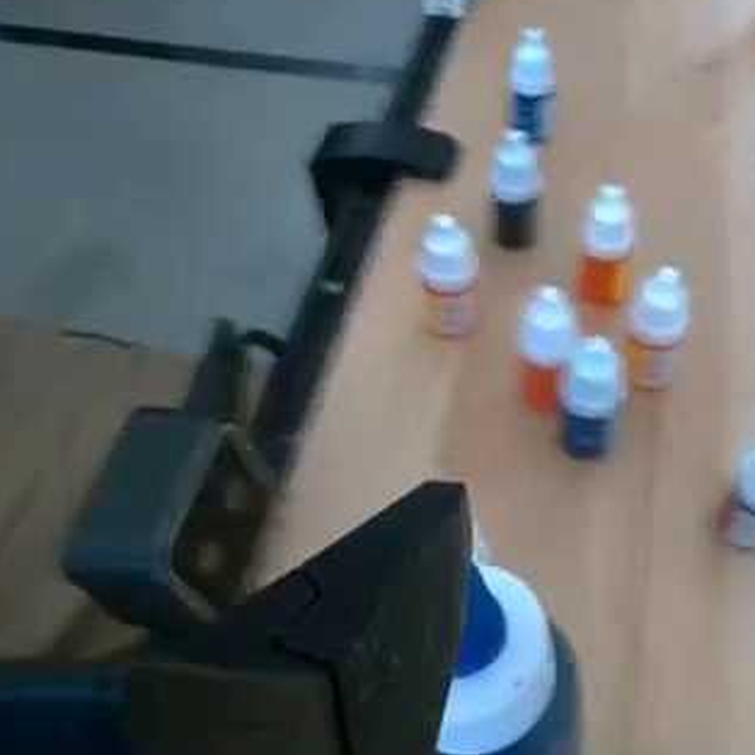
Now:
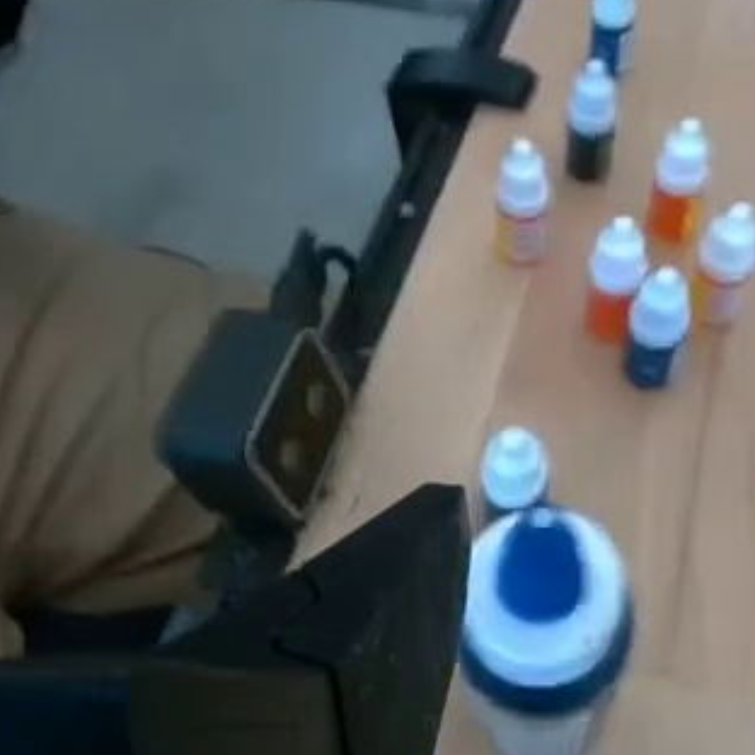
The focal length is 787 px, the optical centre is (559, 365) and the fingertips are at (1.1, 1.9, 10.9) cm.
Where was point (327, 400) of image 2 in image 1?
[248, 496]
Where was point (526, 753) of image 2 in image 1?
out of view
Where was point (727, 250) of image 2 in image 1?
[658, 313]
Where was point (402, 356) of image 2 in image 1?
[330, 440]
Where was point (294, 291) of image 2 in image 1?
[210, 385]
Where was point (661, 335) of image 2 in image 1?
[595, 403]
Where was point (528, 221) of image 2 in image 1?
[454, 295]
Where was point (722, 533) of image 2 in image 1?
[671, 603]
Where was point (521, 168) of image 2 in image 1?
[446, 241]
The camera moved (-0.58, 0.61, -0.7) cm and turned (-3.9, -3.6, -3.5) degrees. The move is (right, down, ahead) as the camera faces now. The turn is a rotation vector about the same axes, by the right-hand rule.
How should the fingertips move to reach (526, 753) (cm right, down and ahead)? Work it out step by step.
Match in image 1: out of view, so can't triangulate
Depth ≈ 17.9 cm
Right of the camera = (x - centre x) * depth / focal length = (526 - 559) * 17.9 / 787 = -0.8 cm
Down from the camera = (y - centre y) * depth / focal length = (753 - 365) * 17.9 / 787 = 8.8 cm
From the fingertips = (right, down, depth) - fingertips = (-0.8, 8.8, 17.9) - (1.1, 1.9, 10.9) = (-1.9, 6.9, 7.0) cm
Between the fingers? no
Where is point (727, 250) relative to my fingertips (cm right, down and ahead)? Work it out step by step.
Match in image 1: (658, 313)
Lens distortion: small
With the camera's turn undone = (658, 313) rotated by (3.9, 3.6, 3.5) degrees = (714, 266)
Shift in y = 266 - 250 = 16 px
Pixels from centre = 266 - 365 = -99 px
Depth = (focal length * move down - pixels from centre * move ahead) / shift = (787 * 0.61 - (-99) * (-0.7)) / 16 = (480.07 - 69.3) / 16 = 410.77 / 16 = 25.7 cm
Right of the camera = (x - centre x) * depth / focal length = (727 - 559) * 25.7 / 787 = 5.5 cm
Down from the camera = (y - centre y) * depth / focal length = (250 - 365) * 25.7 / 787 = -3.8 cm
From the fingertips = (right, down, depth) - fingertips = (5.5, -3.8, 25.7) - (1.1, 1.9, 10.9) = (4.4, -5.7, 14.8) cm
Between the fingers? no
